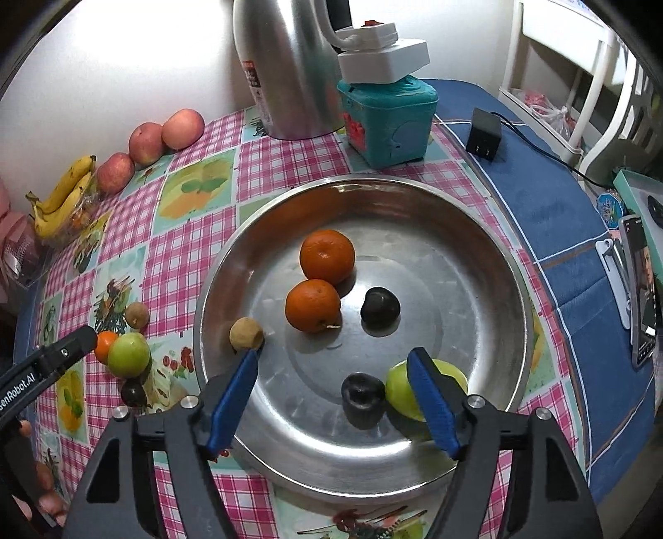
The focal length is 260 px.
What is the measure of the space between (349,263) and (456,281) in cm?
8.6

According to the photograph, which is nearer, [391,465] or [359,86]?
[391,465]

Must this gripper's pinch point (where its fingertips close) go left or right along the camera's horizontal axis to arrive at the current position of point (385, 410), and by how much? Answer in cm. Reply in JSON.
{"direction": "right", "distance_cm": 3.6}

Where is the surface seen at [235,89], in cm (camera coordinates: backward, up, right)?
(-31.5, 33.3, -16.2)

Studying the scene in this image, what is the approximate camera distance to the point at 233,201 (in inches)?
9.71

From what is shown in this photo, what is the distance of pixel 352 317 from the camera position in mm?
184

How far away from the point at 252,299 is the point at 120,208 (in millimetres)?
322

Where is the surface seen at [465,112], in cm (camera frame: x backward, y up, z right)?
(-28.2, 26.3, 20.6)

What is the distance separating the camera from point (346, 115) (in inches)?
8.45

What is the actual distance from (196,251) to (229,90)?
312 mm

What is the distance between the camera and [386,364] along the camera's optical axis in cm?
16.8

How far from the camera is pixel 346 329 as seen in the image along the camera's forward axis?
0.182m

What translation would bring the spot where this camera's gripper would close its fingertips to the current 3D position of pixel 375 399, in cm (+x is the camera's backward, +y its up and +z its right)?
(-1.0, -3.2, 2.6)

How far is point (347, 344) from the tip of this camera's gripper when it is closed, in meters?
0.050

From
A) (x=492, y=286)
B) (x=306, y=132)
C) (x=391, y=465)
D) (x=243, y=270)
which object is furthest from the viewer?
(x=306, y=132)

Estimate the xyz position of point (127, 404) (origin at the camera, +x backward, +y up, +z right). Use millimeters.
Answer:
(-159, -110, -187)

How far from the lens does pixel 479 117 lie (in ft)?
0.713

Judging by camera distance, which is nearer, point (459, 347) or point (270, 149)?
point (459, 347)

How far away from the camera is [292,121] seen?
0.851ft

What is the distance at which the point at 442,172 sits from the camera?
0.233 metres

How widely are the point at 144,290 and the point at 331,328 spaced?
0.205 metres

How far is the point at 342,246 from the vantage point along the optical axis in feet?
0.560

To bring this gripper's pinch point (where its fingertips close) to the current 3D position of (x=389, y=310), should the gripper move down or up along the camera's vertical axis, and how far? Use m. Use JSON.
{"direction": "up", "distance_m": 0.020}

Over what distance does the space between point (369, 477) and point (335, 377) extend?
0.244ft

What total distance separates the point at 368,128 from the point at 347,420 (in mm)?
237

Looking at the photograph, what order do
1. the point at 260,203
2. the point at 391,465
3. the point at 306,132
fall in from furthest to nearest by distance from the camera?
the point at 306,132
the point at 260,203
the point at 391,465

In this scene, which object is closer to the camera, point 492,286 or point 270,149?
point 492,286
